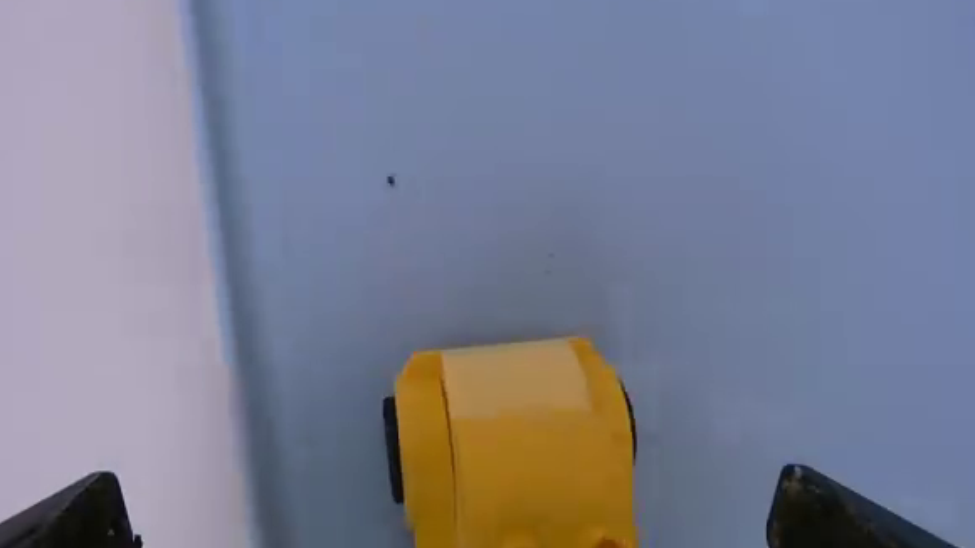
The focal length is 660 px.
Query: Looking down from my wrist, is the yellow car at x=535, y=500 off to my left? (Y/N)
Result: N
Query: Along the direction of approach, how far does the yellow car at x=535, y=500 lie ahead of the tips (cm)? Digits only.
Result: 2.2
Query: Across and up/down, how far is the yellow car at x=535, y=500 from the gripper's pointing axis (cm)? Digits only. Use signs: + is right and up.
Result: (1.6, -2.1)
